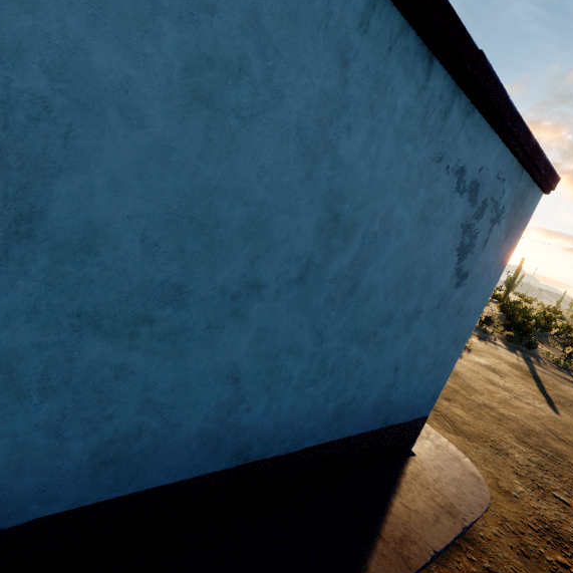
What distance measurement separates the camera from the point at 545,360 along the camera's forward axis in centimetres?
2000

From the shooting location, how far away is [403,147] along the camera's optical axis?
281cm

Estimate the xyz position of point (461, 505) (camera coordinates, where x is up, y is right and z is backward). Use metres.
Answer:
(-3.38, 2.70, -4.86)

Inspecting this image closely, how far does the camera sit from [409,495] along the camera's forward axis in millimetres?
4700

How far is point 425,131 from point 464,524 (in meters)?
5.21

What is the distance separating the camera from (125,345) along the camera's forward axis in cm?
206

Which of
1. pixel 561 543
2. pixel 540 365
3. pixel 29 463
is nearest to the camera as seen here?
pixel 29 463

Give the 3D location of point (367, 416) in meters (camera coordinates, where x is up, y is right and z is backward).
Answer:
(-1.78, 1.11, -4.34)

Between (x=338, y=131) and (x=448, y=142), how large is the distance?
1.42 meters

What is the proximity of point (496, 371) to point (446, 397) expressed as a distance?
21.7 ft

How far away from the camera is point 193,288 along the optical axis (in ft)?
7.16

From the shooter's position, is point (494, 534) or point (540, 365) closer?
point (494, 534)

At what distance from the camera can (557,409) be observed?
37.2 feet

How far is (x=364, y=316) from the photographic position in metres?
3.42

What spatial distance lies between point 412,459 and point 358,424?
218cm

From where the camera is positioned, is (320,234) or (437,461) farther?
(437,461)

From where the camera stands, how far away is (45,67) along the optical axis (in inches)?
55.7

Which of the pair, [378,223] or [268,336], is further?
[378,223]

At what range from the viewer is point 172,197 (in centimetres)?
189

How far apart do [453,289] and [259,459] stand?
3.26 metres

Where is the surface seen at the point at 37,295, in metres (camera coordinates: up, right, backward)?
(-0.05, -1.31, -1.70)

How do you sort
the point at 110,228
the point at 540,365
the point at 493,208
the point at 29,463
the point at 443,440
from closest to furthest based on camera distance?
the point at 110,228 < the point at 29,463 < the point at 493,208 < the point at 443,440 < the point at 540,365

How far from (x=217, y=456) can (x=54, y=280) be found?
2.09m
